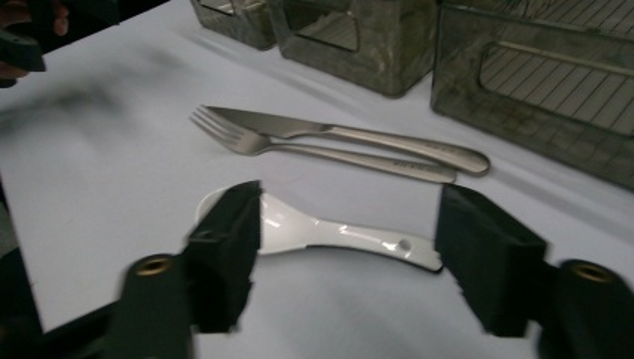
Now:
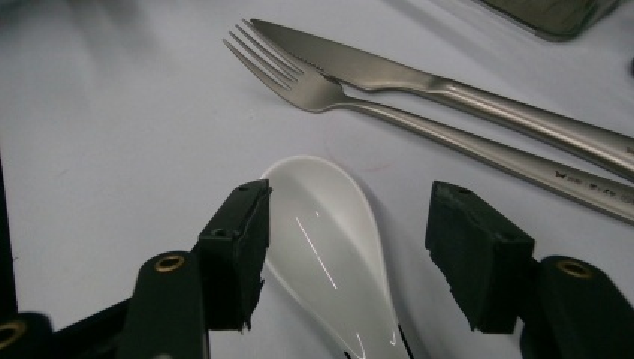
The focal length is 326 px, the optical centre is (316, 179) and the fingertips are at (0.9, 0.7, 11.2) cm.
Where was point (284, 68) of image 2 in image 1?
[232, 131]
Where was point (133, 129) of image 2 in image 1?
[124, 184]
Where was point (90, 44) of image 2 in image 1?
[86, 133]
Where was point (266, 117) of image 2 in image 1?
[221, 163]
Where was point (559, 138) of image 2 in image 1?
[394, 146]
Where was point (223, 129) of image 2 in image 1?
[192, 174]
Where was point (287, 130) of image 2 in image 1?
[236, 168]
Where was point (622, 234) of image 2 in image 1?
[434, 189]
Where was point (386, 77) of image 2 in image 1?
[296, 128]
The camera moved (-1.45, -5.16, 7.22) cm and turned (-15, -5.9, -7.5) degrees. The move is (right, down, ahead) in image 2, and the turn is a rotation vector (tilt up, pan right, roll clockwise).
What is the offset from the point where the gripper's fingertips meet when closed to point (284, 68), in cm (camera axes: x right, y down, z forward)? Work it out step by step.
In image 1: (232, 131)
Lens distortion: small
Without the rotation = (232, 131) rotated by (15, 5.9, 7.5) degrees = (275, 31)
Parallax in y = 31 - 68 = -37 px
Pixels from centre = 31 - 179 = -148 px
Depth = (focal length * move down - pixels from centre * move ahead) / parallax = (326 * (-5.16) - (-148) * 7.22) / (-37) = (-1682.16 - (-1068.56)) / (-37) = -613.6 / (-37) = 16.6 cm
Right of the camera = (x - centre x) * depth / focal length = (284 - 316) * 16.6 / 326 = -1.6 cm
Down from the camera = (y - centre y) * depth / focal length = (68 - 179) * 16.6 / 326 = -5.7 cm
From the fingertips = (right, down, depth) - fingertips = (-1.6, -5.7, 16.6) - (0.9, 0.7, 11.2) = (-2.5, -6.4, 5.4) cm
Between the fingers? no
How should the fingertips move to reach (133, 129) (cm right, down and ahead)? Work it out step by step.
In image 1: (124, 184)
Lens distortion: small
Without the rotation = (124, 184) rotated by (15, 5.9, 7.5) degrees = (167, 76)
Parallax in y = 76 - 129 = -53 px
Pixels from centre = 76 - 179 = -103 px
Depth = (focal length * move down - pixels from centre * move ahead) / parallax = (326 * (-5.16) - (-103) * 7.22) / (-53) = (-1682.16 - (-743.66)) / (-53) = -938.5 / (-53) = 17.7 cm
Right of the camera = (x - centre x) * depth / focal length = (133 - 316) * 17.7 / 326 = -9.9 cm
Down from the camera = (y - centre y) * depth / focal length = (129 - 179) * 17.7 / 326 = -2.7 cm
From the fingertips = (right, down, depth) - fingertips = (-9.9, -2.7, 17.7) - (0.9, 0.7, 11.2) = (-10.8, -3.4, 6.5) cm
Between the fingers? no
